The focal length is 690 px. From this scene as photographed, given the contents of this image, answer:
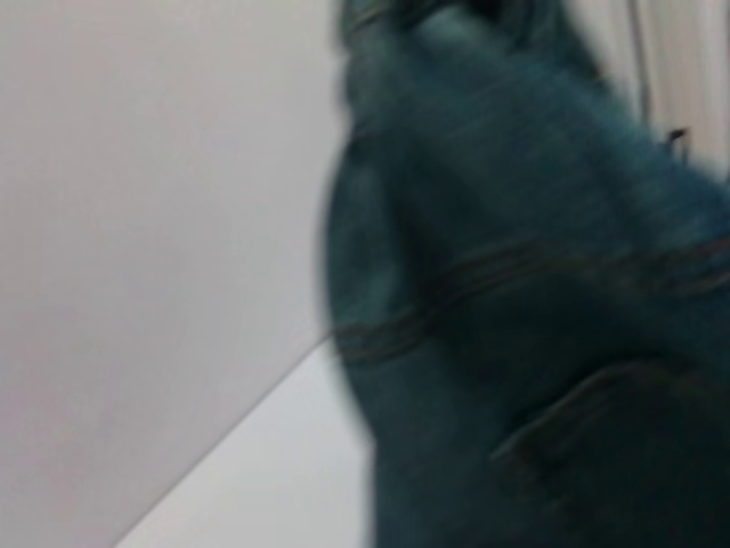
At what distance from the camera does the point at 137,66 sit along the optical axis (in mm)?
374

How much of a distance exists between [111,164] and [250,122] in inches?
4.44

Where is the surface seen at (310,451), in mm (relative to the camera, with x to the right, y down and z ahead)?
(-26, 97, 389)

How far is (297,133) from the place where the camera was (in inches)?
19.10

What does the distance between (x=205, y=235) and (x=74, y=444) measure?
0.441 ft

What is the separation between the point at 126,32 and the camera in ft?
1.20

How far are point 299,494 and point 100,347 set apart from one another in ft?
0.41

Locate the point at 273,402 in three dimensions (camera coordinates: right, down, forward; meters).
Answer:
(-0.054, 0.081, 0.448)

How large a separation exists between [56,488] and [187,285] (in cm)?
12.4

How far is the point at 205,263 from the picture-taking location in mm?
409

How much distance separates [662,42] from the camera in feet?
6.16

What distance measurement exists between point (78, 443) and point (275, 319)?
0.15 m

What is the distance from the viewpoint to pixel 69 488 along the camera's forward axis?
34.5 cm

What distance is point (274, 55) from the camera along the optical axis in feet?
1.53

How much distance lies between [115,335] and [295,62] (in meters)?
0.23

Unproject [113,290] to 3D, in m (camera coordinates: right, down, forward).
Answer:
(-0.126, 0.007, 0.360)

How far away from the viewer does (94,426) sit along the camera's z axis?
355 millimetres

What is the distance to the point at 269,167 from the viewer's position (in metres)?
0.46

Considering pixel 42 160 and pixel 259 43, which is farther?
pixel 259 43
